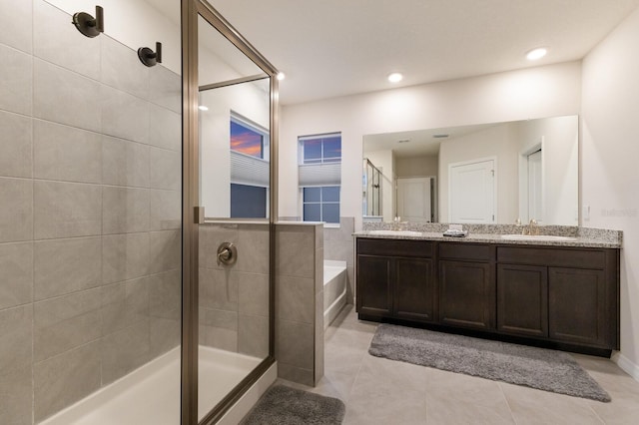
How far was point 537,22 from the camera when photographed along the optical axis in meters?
2.09

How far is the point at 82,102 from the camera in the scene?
59.1 inches

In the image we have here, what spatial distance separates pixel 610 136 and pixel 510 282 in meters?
1.42

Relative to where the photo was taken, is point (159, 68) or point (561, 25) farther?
point (561, 25)

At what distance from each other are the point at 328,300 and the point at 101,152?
2.23 meters

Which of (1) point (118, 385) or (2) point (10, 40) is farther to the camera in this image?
(1) point (118, 385)

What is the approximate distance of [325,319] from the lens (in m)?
2.71

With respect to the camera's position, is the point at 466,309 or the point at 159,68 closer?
the point at 159,68

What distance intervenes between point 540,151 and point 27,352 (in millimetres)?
4114

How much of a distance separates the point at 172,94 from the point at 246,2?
93 centimetres

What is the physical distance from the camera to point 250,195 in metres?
2.05

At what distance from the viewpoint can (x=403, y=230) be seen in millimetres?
3244

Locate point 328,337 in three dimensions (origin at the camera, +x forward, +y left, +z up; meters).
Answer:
(2.54, -0.09, -1.16)

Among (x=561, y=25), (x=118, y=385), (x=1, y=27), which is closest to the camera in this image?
(x=1, y=27)

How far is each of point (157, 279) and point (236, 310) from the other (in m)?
0.54

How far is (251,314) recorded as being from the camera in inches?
72.9

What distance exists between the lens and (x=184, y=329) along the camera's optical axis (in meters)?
1.26

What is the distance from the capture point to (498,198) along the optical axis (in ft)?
9.55

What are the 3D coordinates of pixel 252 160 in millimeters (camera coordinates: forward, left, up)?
(2158, 531, 413)

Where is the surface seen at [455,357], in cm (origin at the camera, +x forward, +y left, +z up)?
(217, -108, -115)

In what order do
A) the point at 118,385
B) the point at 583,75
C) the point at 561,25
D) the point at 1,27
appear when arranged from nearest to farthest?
the point at 1,27, the point at 118,385, the point at 561,25, the point at 583,75

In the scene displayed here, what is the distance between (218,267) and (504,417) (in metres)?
1.90

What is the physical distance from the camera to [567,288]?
2252mm
